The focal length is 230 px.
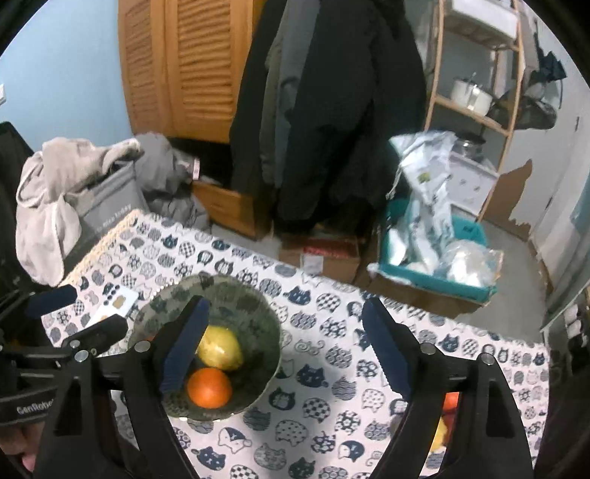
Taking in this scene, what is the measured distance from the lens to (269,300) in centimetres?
39.8

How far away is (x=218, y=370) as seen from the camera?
26.9 cm

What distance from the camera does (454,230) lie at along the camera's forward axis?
2.046 ft

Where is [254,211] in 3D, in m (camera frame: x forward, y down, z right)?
(0.874, -0.106, -0.154)

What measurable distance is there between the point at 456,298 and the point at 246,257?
515mm

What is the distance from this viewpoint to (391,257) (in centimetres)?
54.6

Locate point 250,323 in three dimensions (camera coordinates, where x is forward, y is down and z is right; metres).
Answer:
(0.364, 0.140, -0.073)

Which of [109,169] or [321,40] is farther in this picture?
[109,169]

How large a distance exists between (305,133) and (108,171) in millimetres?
596

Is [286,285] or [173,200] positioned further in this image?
[173,200]

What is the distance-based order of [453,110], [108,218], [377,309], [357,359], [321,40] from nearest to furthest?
1. [377,309]
2. [357,359]
3. [321,40]
4. [108,218]
5. [453,110]

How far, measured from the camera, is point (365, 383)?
0.947 ft

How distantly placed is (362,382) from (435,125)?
2.998 ft

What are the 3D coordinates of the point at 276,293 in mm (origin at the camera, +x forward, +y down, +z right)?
(406, 95, -32)

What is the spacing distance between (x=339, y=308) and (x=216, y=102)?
698 mm

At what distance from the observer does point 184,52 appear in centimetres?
52.9

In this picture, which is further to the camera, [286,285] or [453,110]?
[453,110]

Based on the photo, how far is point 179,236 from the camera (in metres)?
0.476

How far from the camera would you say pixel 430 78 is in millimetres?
636

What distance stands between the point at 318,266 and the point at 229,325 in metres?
0.440

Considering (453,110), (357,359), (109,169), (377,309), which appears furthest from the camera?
(453,110)

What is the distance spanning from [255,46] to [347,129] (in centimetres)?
33.8

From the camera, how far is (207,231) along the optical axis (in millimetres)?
1007
